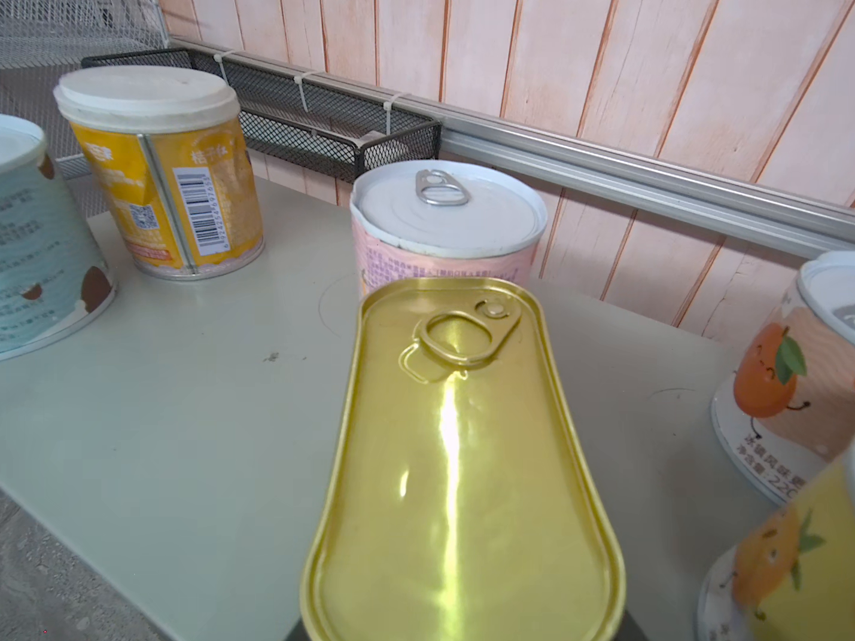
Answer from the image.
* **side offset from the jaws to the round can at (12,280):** 16 centimeters to the left.
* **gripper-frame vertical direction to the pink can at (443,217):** Up.
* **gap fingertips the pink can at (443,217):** 10 centimeters.
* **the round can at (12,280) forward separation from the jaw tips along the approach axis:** 8 centimeters.
